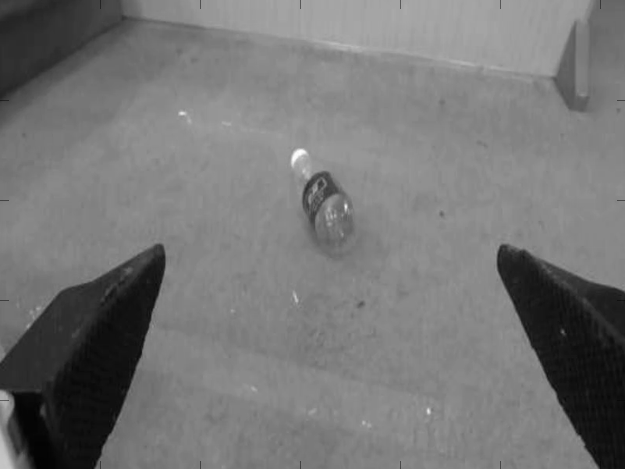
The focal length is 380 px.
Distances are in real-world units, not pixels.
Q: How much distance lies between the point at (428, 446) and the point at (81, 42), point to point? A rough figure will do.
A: Approx. 1129 millimeters
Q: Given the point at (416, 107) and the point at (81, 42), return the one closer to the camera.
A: The point at (416, 107)
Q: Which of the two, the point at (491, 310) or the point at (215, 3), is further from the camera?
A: The point at (215, 3)
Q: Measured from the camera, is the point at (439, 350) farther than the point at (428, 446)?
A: Yes
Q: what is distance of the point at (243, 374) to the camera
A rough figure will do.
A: Approx. 403 millimeters
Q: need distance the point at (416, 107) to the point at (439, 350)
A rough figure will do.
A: Approx. 546 millimeters
